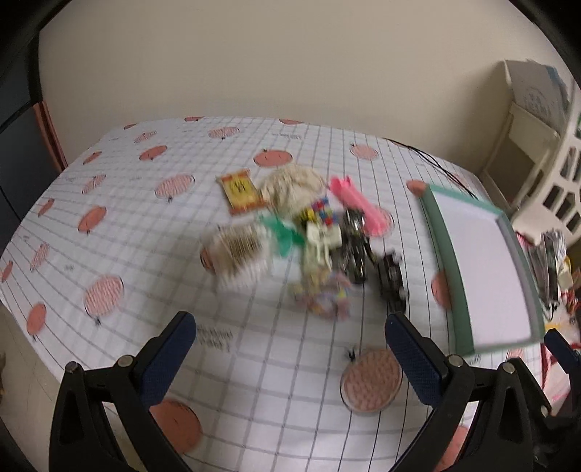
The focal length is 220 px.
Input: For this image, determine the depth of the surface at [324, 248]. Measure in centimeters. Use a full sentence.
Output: The surface at [324, 248] lies at roughly 21.3 cm from the camera.
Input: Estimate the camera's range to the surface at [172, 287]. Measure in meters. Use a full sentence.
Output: Relative to the camera, the surface at [172, 287] sits at a depth of 0.214 m.
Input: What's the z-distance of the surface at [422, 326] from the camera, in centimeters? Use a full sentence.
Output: The camera sees the surface at [422, 326] at a depth of 20.1 cm.
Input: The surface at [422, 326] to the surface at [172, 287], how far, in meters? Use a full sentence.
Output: The real-world distance between the surface at [422, 326] and the surface at [172, 287] is approximately 0.273 m.
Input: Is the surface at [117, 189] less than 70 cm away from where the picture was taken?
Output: yes
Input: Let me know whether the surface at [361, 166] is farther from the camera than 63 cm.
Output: no
